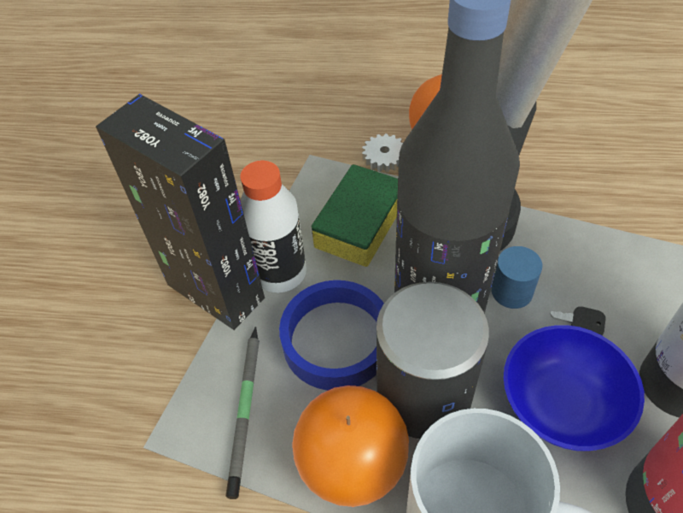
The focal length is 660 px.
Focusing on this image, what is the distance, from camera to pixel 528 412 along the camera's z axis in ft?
1.655

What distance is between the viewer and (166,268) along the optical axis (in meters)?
0.567

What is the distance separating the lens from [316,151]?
2.284 ft

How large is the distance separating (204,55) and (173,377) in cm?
42.9

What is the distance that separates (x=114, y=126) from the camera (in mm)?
445

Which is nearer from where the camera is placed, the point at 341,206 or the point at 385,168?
the point at 341,206

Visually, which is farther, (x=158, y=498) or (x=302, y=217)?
(x=302, y=217)

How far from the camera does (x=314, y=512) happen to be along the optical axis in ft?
1.561

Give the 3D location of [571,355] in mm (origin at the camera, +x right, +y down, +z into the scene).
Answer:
(183, 79, 529)

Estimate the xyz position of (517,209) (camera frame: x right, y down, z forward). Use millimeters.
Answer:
(157, -41, 591)

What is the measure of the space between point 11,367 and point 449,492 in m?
0.373

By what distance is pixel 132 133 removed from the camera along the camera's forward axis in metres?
0.440

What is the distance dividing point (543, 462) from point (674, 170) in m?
0.383

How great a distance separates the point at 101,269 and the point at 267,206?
0.204 metres

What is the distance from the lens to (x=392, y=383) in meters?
0.450

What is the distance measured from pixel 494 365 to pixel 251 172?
0.813 feet

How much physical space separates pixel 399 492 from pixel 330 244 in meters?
0.222

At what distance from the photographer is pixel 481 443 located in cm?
46.1

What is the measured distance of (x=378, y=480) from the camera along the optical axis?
0.432 metres

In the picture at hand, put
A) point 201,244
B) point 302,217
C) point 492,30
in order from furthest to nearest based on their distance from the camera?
point 302,217 → point 201,244 → point 492,30

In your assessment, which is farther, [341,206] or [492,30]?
[341,206]

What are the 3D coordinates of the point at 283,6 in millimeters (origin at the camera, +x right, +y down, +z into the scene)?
(-74, -323, 857)

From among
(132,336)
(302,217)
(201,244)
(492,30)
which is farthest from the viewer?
(302,217)
